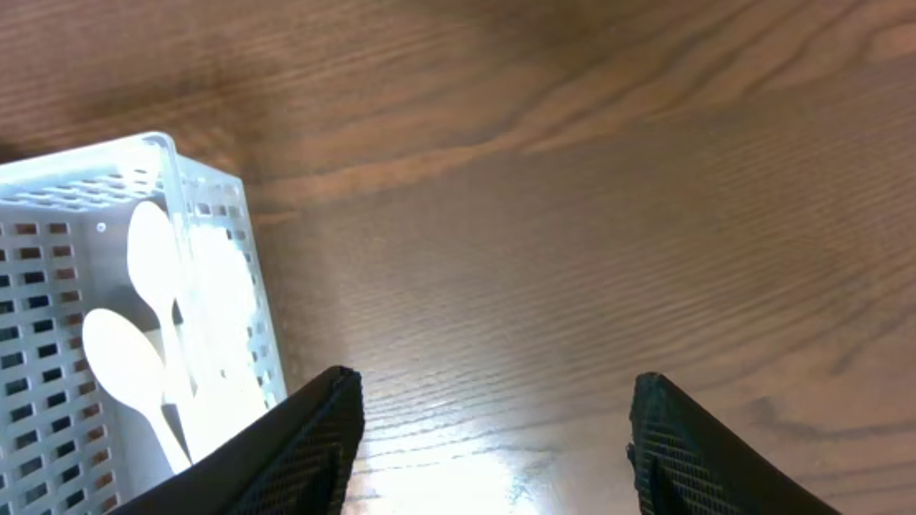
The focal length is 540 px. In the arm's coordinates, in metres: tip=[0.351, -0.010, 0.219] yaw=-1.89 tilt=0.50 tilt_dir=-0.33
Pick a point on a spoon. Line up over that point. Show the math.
Spoon: pixel (122, 355)
Spot straight below the gripper: (493, 299)
Gap right in the image ≈ -0.212 m
Gap up in the image ≈ -0.032 m
Image right, in the arm's axes = (cos(yaw), sin(yaw)) = (cos(-1.89), sin(-1.89)) = (-0.314, -0.949)
Image up, in the arm's axes = (-sin(yaw), cos(yaw)) = (0.949, -0.314)
Move = gap right * image right + gap up * image up = -0.212 * (-0.314, -0.949) + (-0.032) * (0.949, -0.314) = (0.036, 0.211) m
Target = tip + move = (0.351, -0.010) + (0.036, 0.211) = (0.387, 0.201) m
Length of the move = sqrt(0.036^2 + 0.211^2) = 0.214 m
Lined up before the move (within 0.02 m)? 0.214 >= 0.02, so no
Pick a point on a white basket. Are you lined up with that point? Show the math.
White basket: pixel (66, 456)
Spot straight below the gripper: (493, 299)
Gap right in the image ≈ -0.229 m
Gap up in the image ≈ -0.083 m
Image right, in the arm's axes = (cos(yaw), sin(yaw)) = (cos(-1.89), sin(-1.89)) = (-0.314, -0.949)
Image up, in the arm's axes = (-sin(yaw), cos(yaw)) = (0.949, -0.314)
Move = gap right * image right + gap up * image up = -0.229 * (-0.314, -0.949) + (-0.083) * (0.949, -0.314) = (-0.007, 0.243) m
Target = tip + move = (0.351, -0.010) + (-0.007, 0.243) = (0.344, 0.233) m
Length of the move = sqrt((-0.007)^2 + 0.243^2) = 0.243 m
Lined up (within 0.02 m)? 0.243 >= 0.02, so no
